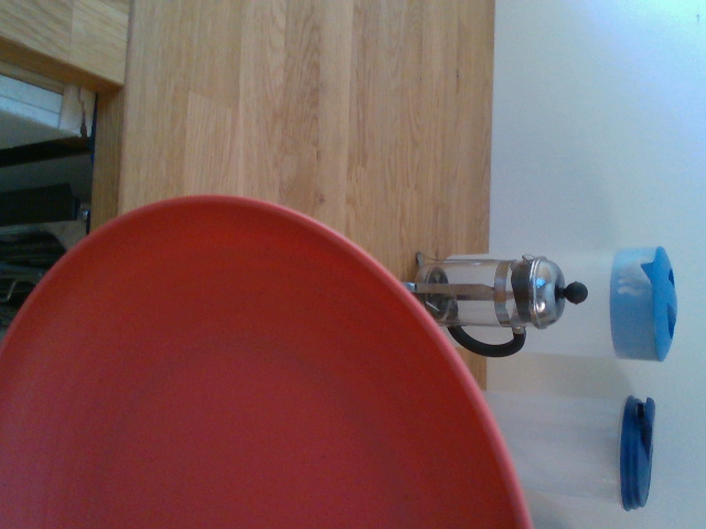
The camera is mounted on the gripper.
Question: Is there a French press in this image?
Answer: yep

Question: Compute the depth of the point at (200, 179) in camera coordinates.
Answer: 18.1 inches

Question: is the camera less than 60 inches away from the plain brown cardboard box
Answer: not in this picture

Question: Find the depth of the point at (470, 131).
Answer: 35.5 inches

